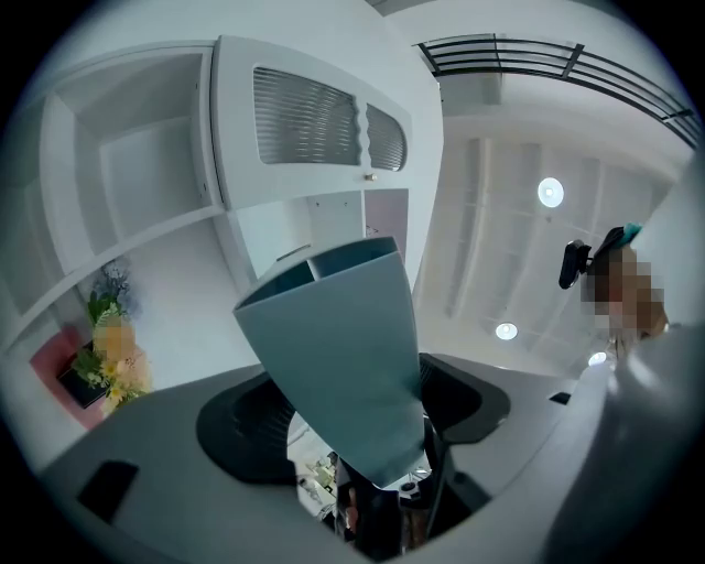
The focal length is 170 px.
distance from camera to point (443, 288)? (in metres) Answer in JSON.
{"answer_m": 5.48}
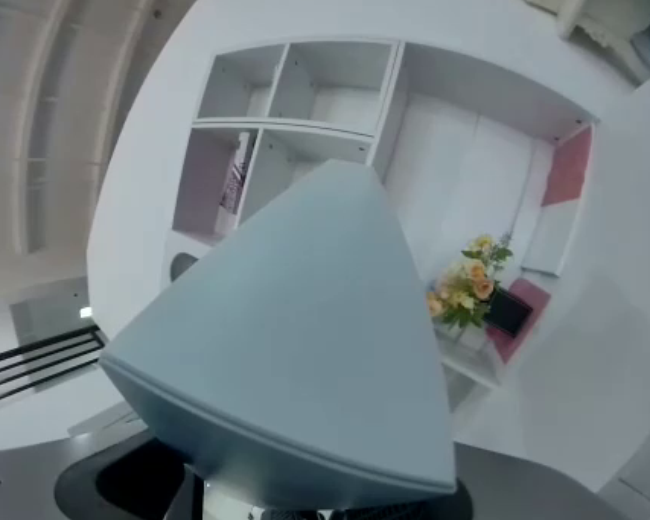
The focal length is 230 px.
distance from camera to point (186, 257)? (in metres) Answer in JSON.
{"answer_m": 0.75}
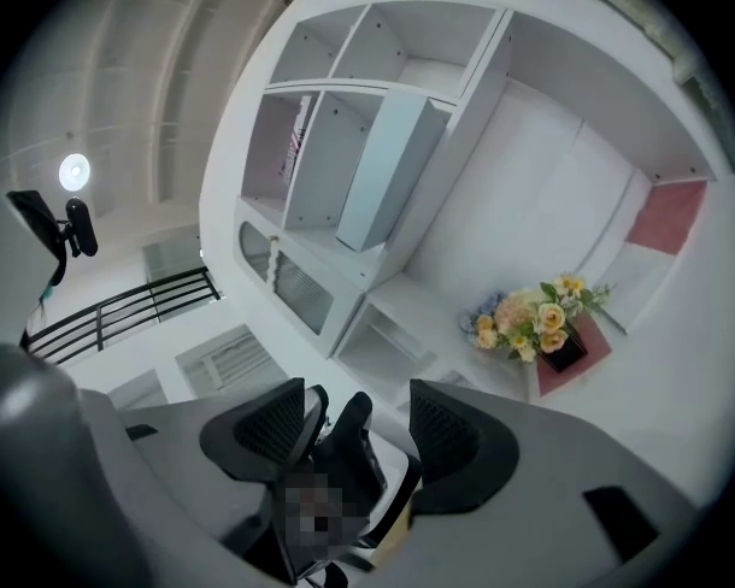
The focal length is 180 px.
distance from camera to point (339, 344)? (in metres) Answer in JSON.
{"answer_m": 0.55}
